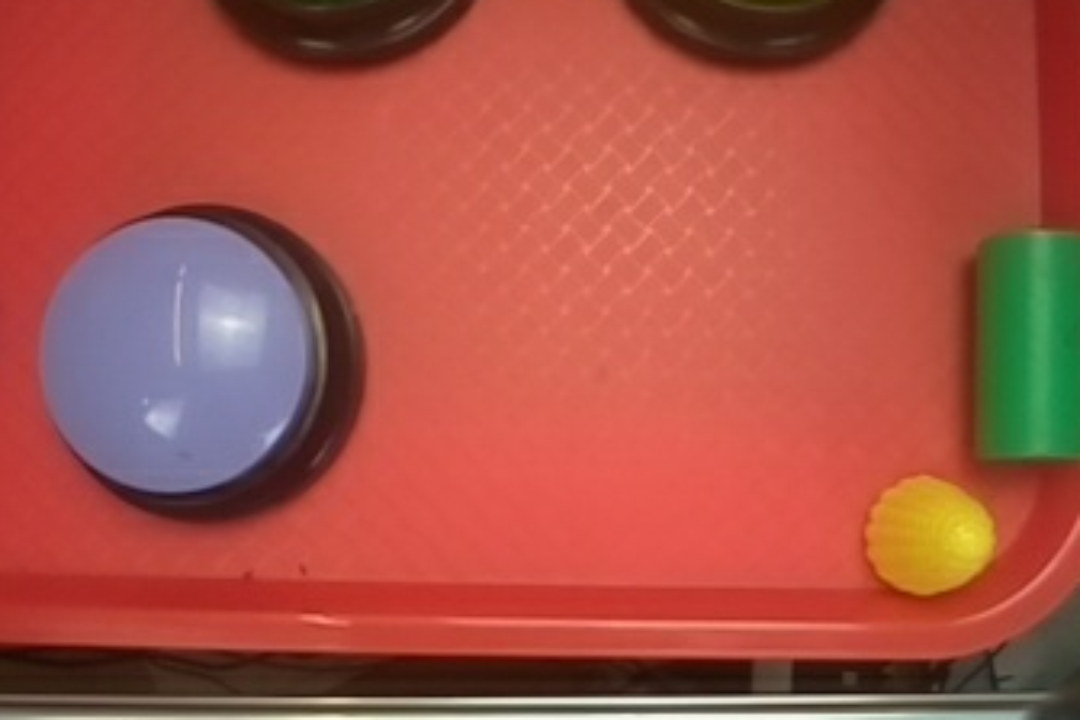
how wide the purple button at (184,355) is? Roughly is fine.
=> That'd be about 3 in.
